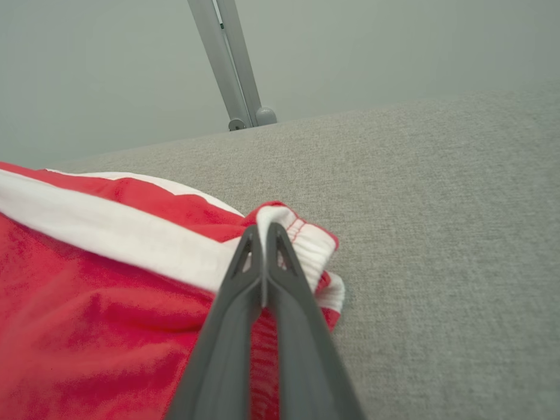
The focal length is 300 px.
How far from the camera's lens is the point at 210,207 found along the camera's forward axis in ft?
0.563

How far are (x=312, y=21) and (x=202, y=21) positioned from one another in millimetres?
183

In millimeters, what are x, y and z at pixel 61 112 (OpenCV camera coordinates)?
(-480, -215, 602)

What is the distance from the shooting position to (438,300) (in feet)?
0.410

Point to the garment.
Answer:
[48,294]

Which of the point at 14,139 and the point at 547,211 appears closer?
the point at 547,211

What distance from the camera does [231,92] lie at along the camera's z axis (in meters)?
0.565

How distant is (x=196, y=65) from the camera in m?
0.527

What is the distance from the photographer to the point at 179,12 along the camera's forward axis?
0.467 meters

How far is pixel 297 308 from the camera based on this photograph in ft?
0.230

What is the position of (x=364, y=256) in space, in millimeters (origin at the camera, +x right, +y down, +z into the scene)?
(40, 23, 146)

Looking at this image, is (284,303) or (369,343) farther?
(369,343)

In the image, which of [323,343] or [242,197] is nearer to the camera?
[323,343]

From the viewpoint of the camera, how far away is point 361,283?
136 millimetres

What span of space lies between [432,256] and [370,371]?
0.060m

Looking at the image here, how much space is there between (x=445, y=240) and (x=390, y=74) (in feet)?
1.558

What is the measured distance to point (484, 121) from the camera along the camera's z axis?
217 millimetres

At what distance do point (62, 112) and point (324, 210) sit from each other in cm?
69.5
